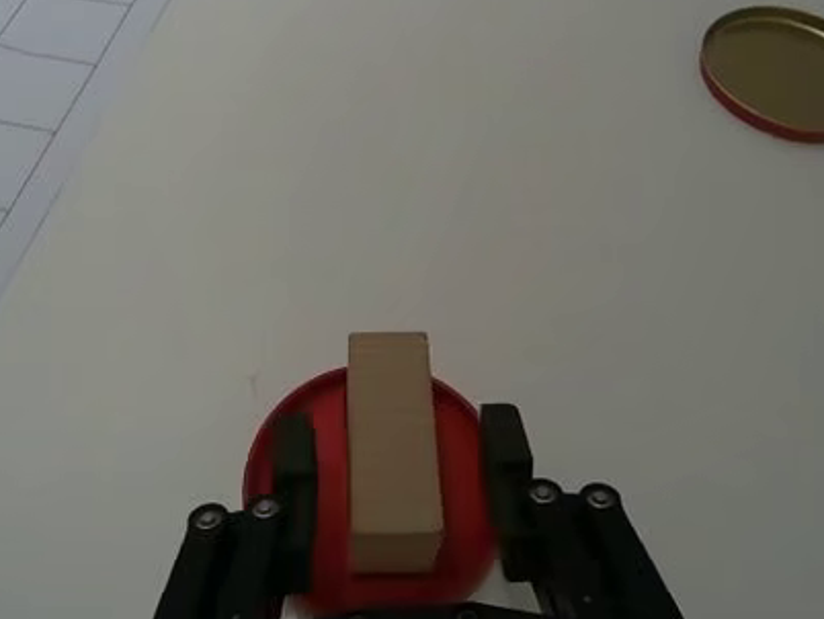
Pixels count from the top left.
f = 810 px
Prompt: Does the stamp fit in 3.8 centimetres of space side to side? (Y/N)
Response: Y

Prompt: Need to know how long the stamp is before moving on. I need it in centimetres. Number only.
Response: 4.8

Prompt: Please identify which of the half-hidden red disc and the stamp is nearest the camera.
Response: stamp

